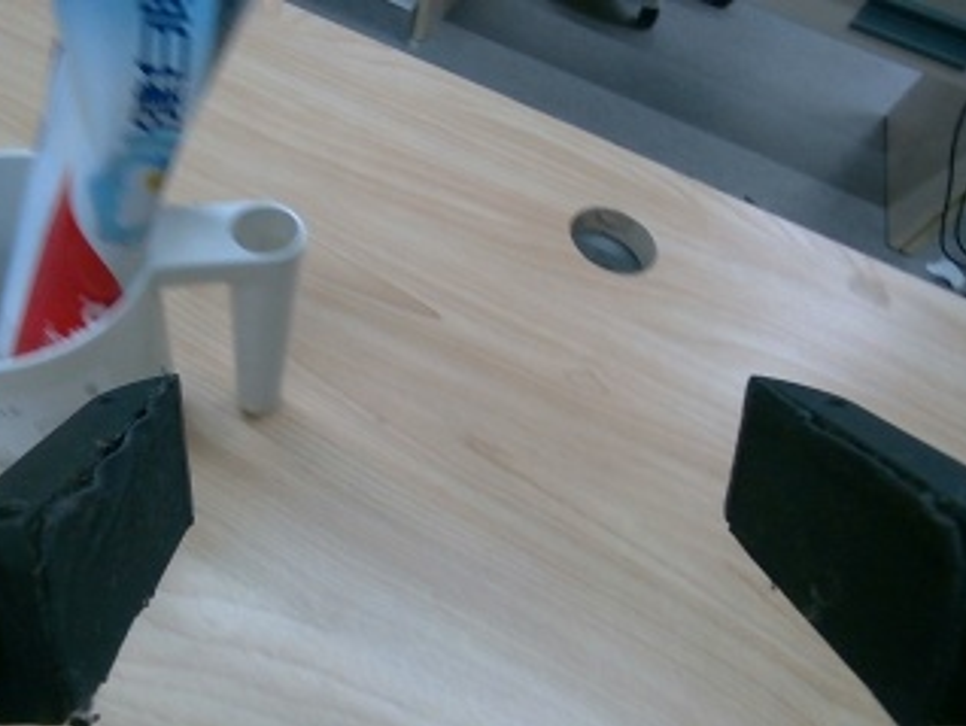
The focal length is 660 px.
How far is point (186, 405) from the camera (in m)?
0.260
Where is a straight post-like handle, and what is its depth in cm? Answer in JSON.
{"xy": [256, 305], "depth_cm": 20.0}
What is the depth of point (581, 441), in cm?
28.2
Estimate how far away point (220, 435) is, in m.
0.255
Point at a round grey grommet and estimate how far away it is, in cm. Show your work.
Position in the image: (615, 238)
Edges: (572, 220), (653, 261)
Span in pixels = √((653 − 572)² + (261 − 220)²) = 91 px
True span ≈ 4.9 cm
Distance from the camera = focal length × true span ÷ span in pixels = 660 × 4.9 ÷ 91 = 35.5 cm
